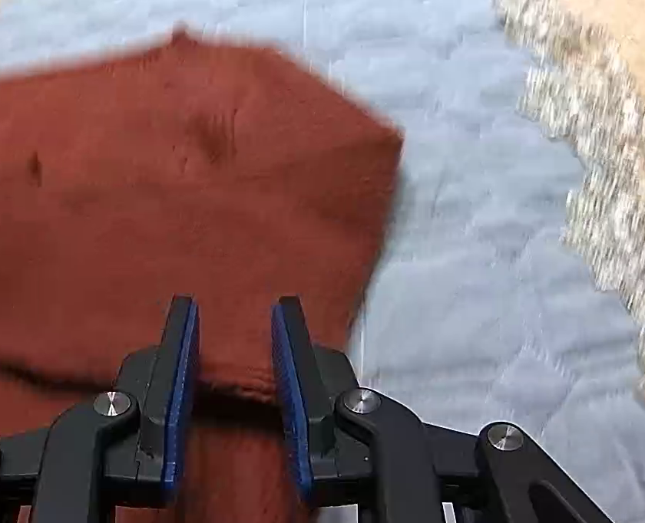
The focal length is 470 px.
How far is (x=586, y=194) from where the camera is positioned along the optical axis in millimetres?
172

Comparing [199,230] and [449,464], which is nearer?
[449,464]

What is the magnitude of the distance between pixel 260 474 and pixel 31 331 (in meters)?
0.096

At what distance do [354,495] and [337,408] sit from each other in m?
0.016

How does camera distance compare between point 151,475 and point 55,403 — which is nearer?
point 151,475

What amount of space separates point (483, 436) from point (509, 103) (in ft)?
0.566

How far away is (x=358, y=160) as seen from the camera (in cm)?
17.0

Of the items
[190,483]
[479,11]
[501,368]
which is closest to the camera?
[190,483]

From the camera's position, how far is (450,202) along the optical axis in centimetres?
17.7

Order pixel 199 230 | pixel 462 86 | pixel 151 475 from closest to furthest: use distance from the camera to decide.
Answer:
pixel 151 475, pixel 199 230, pixel 462 86

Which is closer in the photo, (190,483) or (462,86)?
(190,483)

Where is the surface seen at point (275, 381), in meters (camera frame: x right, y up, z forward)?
(-0.012, -0.033, 0.125)

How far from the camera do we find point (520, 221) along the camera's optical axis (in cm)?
16.9

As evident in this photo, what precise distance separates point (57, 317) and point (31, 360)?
0.019 m

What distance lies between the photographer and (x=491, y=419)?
134 mm

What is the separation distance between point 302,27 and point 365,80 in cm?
6.3

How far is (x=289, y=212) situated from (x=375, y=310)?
1.74 inches

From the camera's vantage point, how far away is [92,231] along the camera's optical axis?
16.9 cm

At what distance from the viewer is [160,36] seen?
0.256m

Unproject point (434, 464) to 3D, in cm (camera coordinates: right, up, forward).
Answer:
(1.9, -3.3, 7.0)

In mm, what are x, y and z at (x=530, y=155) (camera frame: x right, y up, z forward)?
(90, 41, 185)

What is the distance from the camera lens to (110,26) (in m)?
0.272

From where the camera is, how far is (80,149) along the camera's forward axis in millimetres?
197
